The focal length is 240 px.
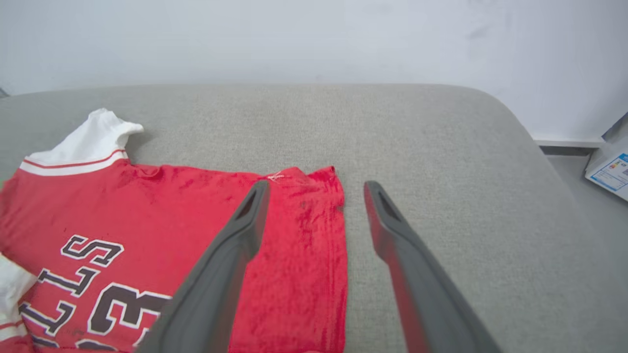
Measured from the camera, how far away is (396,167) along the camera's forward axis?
0.288 meters

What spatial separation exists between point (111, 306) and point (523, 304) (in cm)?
36.2

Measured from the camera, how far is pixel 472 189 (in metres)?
0.268

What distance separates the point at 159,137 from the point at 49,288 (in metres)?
0.208

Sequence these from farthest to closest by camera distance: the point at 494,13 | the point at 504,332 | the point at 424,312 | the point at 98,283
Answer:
1. the point at 494,13
2. the point at 98,283
3. the point at 504,332
4. the point at 424,312

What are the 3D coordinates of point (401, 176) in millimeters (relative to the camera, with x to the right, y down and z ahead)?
(104, 2, 280)

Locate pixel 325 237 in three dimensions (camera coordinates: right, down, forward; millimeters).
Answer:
(12, 61, 233)

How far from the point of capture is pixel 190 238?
0.238 metres

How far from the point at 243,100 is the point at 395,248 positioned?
0.383 metres

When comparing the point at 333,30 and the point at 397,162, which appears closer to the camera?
the point at 397,162

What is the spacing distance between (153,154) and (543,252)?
1.510 feet

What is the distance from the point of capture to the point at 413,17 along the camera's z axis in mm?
490

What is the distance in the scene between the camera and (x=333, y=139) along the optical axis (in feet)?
1.058

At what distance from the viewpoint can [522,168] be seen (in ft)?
0.955

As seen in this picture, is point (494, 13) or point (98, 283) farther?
point (494, 13)

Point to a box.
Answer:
[608, 167]

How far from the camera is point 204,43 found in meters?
0.557

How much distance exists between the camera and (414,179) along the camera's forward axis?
276 millimetres
